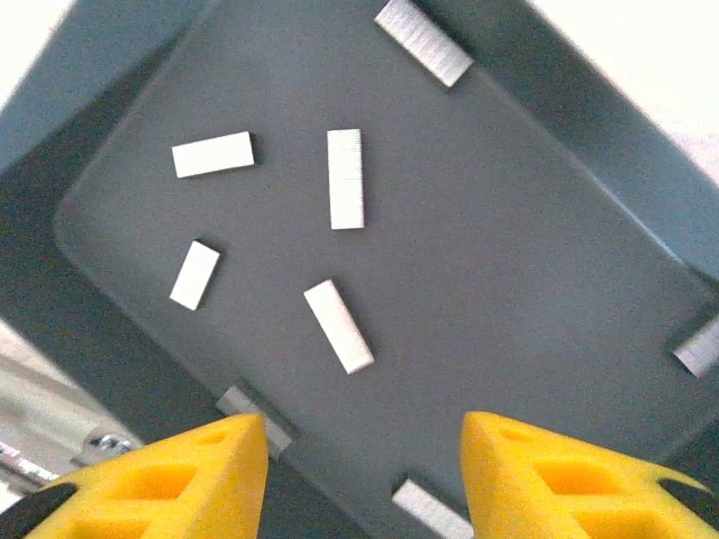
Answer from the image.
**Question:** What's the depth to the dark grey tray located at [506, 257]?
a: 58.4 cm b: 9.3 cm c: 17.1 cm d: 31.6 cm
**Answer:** c

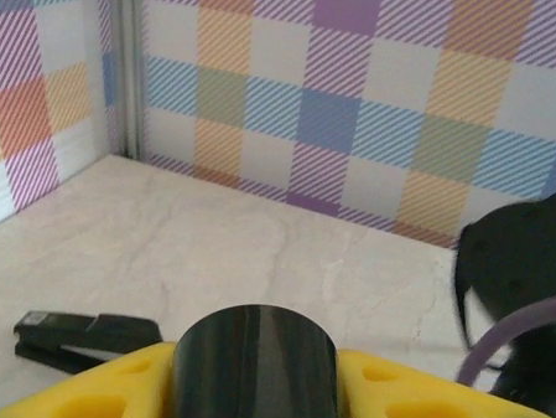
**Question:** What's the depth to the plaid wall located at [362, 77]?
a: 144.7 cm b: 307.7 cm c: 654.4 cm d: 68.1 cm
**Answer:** d

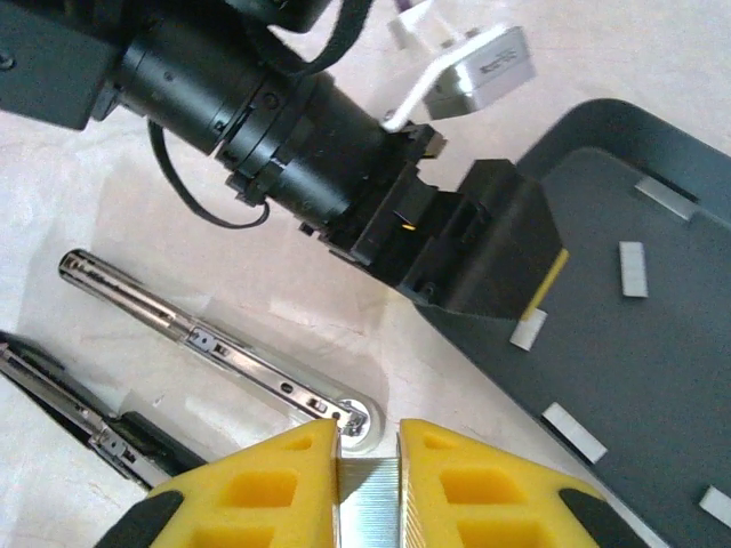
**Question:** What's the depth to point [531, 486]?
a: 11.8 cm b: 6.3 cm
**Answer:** b

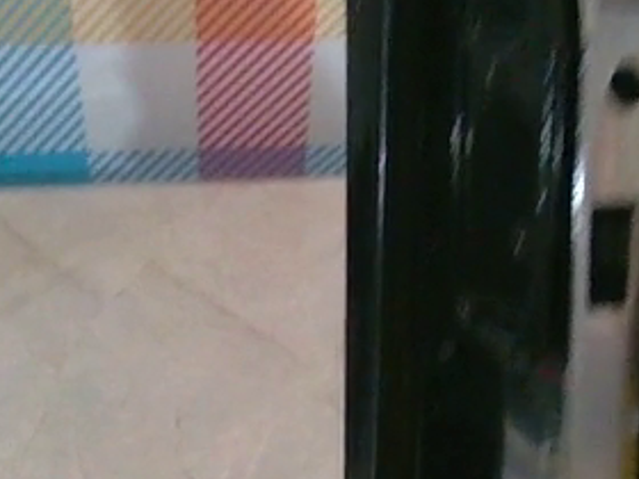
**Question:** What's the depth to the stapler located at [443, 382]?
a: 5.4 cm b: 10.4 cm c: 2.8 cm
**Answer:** b

